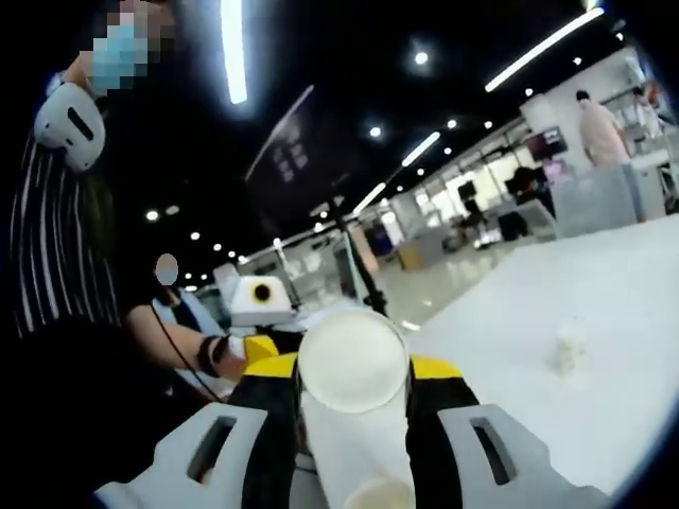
**Question:** Along the viewing direction, how far away is the point at (363,354)?
**Answer:** 0.10 meters, roughly.

**Question:** Distance between the point at (528,243) and the point at (503,225) please
**Answer:** Around 0.67 meters.

**Question:** between the point at (207,291) and the point at (528,243) which is further from camera
**Answer:** The point at (207,291) sits farther back.

**Question:** Work out whether the point at (503,225) or the point at (338,399) is the more distant one.
**Answer:** The point at (503,225) is deeper.

**Question:** Any idea how far the point at (363,354) is from the point at (207,291)?
**Answer:** That's roughly 6.00 meters.

**Question:** What's the depth of the point at (414,186) in this frame?
**Answer:** About 5.11 meters from the camera.

**Question:** Quick one: depth of the point at (359,354)?
**Answer:** 0.10 meters from the camera.

